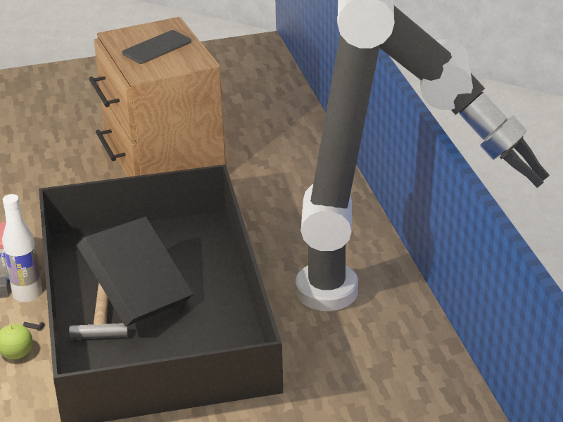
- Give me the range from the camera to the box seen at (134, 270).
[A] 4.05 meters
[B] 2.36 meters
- B
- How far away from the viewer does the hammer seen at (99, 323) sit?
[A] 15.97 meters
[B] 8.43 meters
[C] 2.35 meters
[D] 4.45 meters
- C
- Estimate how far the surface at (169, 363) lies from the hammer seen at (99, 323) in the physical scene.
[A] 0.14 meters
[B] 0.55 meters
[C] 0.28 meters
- C
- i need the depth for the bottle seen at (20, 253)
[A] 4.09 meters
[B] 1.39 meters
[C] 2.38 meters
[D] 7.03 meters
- C
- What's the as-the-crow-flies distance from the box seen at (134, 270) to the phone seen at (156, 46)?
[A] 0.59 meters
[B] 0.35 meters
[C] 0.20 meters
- A
